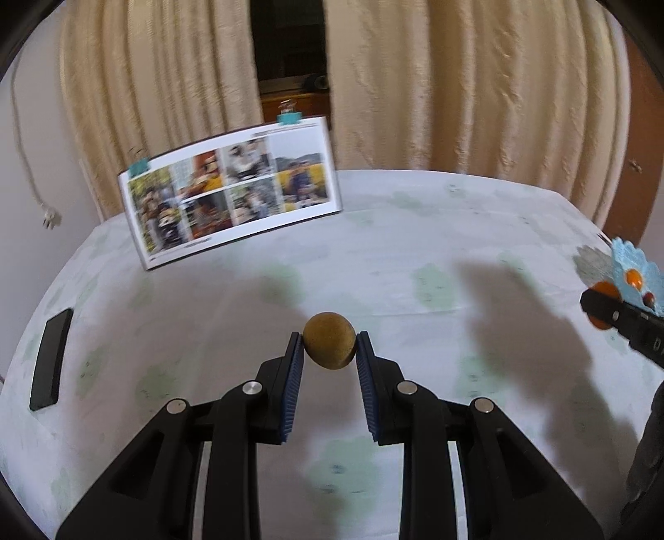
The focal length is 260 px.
Could you check which is nearer to the camera, the spot at pixel (244,235) or the spot at pixel (477,170)?

spot at pixel (244,235)

am i right that the spot at pixel (540,325) is further from camera than the spot at pixel (343,341)

yes

What's the difference between how far the spot at pixel (333,399) is and how far the spot at pixel (362,347) is from the camera? Answer in millimeters. Just the number.

59

What distance separates the spot at pixel (540,325) from the spot at pixel (477,170)? Answer in millimeters. Just the number.

630

Estimate the distance that separates the spot at pixel (333,399) and the spot at pixel (343,341). Answer in millimeters. Just the number.

79

